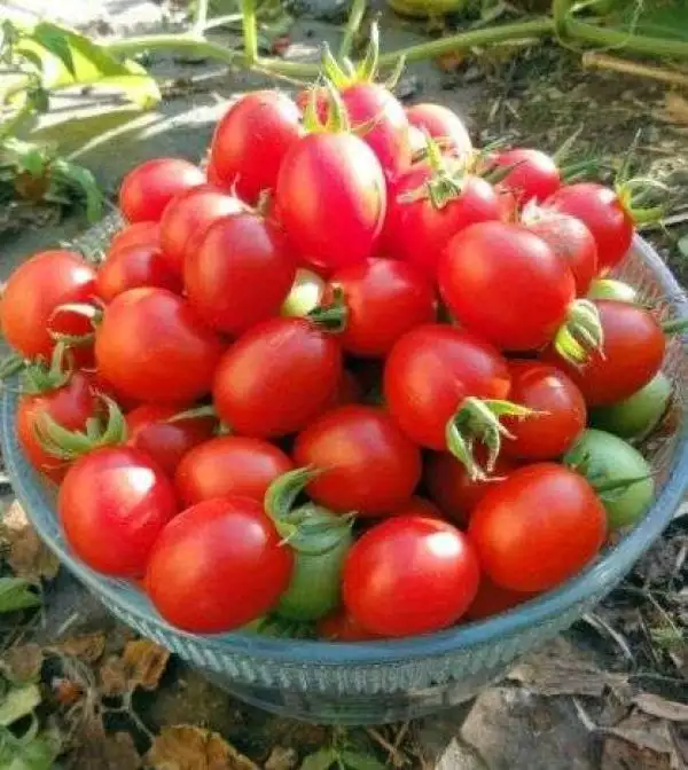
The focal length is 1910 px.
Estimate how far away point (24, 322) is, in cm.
53.2
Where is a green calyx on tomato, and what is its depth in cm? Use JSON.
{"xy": [481, 431], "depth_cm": 47.8}
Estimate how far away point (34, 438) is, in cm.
51.7
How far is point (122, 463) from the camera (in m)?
0.486
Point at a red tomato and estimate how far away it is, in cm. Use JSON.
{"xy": [218, 566], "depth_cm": 47.0}
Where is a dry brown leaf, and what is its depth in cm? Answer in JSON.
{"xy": [194, 751], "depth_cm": 58.5}
